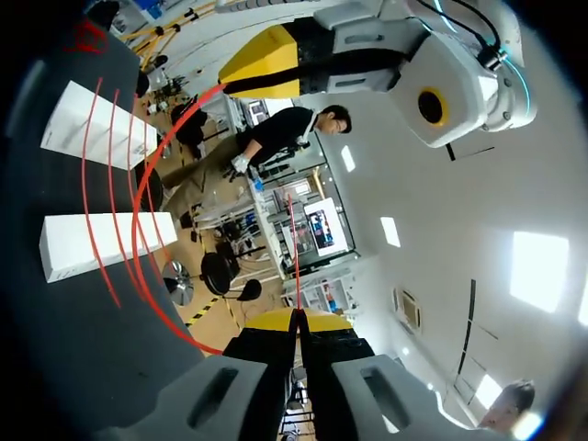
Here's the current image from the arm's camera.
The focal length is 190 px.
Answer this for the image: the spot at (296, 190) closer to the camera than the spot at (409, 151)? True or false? false
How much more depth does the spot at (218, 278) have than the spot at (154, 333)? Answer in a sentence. In this image, the spot at (218, 278) is behind the spot at (154, 333) by roughly 98 cm.
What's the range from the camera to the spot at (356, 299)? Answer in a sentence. The spot at (356, 299) sits 452 cm from the camera.
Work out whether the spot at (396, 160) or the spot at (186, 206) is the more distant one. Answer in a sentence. As for the spot at (396, 160) and the spot at (186, 206), the farther away is the spot at (396, 160).
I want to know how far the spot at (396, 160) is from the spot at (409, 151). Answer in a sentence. From the spot at (396, 160) to the spot at (409, 151) it is 40 cm.
